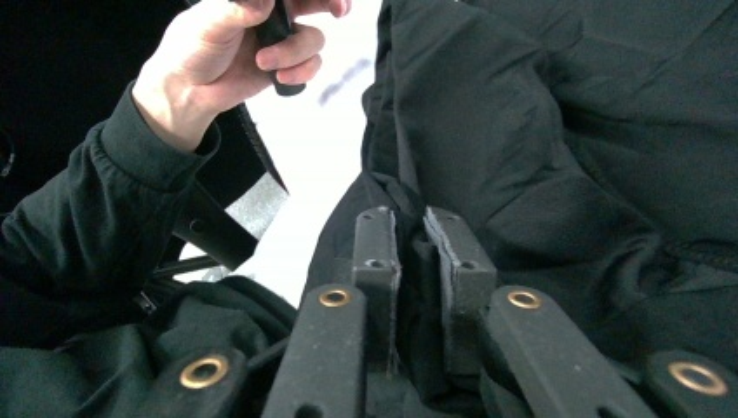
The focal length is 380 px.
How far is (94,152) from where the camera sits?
0.31 metres

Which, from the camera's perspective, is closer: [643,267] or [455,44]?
[643,267]

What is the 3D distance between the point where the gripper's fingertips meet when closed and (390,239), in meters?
0.02

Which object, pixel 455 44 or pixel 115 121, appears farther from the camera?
pixel 115 121

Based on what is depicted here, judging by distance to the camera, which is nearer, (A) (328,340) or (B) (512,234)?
(A) (328,340)

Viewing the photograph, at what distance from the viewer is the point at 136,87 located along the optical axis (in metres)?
0.28

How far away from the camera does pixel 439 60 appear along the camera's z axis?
0.551 feet

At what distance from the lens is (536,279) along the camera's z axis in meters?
0.12

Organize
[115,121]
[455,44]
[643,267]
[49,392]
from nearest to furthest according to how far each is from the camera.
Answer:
[643,267] < [455,44] < [49,392] < [115,121]

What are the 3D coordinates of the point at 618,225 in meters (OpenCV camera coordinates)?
(0.077, 0.005, 0.116)

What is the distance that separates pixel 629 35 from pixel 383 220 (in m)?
0.14

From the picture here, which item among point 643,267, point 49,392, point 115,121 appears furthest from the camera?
point 115,121

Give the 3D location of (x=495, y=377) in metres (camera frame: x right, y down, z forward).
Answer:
(0.021, 0.028, 0.062)

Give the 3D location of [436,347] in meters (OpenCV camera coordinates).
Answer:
(0.015, 0.031, 0.083)

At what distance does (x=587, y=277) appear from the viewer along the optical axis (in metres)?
0.11

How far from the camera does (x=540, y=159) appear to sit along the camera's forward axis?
13.8 centimetres

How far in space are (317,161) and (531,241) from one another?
7.28 inches

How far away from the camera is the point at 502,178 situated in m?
0.14

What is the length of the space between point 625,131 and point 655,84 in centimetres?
1.9

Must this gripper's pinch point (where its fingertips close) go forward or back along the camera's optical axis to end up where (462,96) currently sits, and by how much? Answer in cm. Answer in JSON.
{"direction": "forward", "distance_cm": 5.2}

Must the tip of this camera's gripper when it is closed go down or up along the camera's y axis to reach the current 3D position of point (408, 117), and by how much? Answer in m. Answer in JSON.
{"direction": "up", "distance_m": 0.046}

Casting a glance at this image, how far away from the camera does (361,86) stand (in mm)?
285

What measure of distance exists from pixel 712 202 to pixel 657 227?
1.5cm

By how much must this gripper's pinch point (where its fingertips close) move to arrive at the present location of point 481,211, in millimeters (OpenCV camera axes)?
(33, -6, 27)

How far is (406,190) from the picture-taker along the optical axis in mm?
150

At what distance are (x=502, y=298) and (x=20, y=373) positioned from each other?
34.4 cm

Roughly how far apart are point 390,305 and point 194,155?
0.29m
